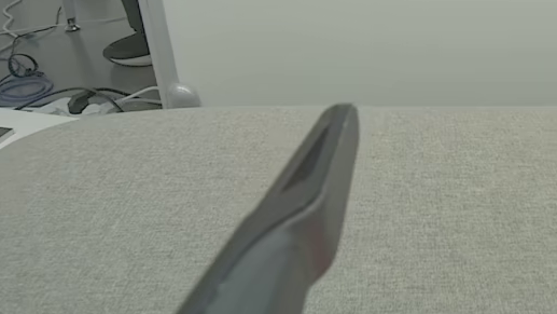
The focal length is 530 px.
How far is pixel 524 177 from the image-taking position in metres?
0.337

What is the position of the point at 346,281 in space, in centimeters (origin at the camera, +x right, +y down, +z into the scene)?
(3.7, 6.7, 29.5)

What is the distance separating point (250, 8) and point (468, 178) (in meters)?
0.422

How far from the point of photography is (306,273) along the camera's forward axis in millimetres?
84

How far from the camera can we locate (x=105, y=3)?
182.0 cm

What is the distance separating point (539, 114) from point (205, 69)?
18.42 inches

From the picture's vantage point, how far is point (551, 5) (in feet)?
1.865

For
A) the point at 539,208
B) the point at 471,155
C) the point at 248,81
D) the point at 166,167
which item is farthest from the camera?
the point at 248,81

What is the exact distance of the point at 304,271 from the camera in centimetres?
8.3

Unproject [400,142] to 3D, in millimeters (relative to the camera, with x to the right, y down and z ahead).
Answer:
(90, -10, 395)

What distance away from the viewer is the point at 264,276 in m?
0.076

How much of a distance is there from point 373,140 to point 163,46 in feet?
1.409

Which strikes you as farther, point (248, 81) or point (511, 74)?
point (248, 81)

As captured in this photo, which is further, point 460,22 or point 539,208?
point 460,22

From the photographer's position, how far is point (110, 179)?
1.360ft

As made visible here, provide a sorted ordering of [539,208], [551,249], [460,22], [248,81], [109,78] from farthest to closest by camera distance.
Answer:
[109,78] > [248,81] > [460,22] > [539,208] > [551,249]

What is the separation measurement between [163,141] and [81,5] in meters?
1.540

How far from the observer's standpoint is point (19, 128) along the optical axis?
885 millimetres

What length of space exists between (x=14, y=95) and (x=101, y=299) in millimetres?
1155

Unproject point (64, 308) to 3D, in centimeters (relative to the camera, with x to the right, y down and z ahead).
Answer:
(-10.6, 7.6, 32.3)

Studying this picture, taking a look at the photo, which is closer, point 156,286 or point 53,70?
point 156,286

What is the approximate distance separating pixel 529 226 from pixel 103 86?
3.822ft

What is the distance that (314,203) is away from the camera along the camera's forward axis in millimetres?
84
